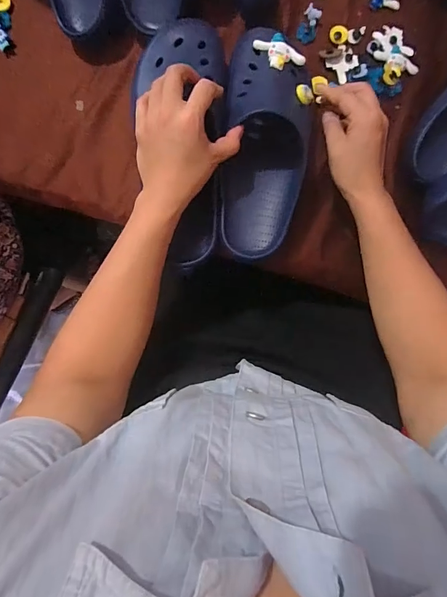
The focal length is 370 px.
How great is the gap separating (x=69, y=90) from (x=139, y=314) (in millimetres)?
336

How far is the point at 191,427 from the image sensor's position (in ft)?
0.889

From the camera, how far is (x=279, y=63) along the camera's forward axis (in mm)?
438

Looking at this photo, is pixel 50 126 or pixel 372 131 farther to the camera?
pixel 50 126

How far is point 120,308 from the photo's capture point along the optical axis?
37.9 centimetres

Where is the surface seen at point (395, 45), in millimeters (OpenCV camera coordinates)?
(233, -341, 494)

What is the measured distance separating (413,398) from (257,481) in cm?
23.4

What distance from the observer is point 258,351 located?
533 mm

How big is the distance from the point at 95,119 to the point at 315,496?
0.502 meters

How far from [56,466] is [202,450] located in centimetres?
10.2

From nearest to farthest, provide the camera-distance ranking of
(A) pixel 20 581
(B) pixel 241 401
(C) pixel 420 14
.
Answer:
(A) pixel 20 581 → (B) pixel 241 401 → (C) pixel 420 14

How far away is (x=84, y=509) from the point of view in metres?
0.212

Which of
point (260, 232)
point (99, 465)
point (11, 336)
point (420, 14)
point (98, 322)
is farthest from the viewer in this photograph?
point (11, 336)

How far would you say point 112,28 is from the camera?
1.540ft

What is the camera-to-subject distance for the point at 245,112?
41.6 centimetres

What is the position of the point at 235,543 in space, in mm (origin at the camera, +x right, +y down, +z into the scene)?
(6, 130, 194)

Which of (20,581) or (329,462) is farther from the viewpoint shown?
(329,462)

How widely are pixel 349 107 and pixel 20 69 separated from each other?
0.434m

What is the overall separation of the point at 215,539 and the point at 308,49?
1.884ft

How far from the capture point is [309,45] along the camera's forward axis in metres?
0.504

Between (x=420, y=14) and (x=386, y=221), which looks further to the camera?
(x=420, y=14)

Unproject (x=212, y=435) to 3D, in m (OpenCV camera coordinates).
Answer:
(-0.008, 0.099, 0.266)

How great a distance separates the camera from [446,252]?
0.478 metres
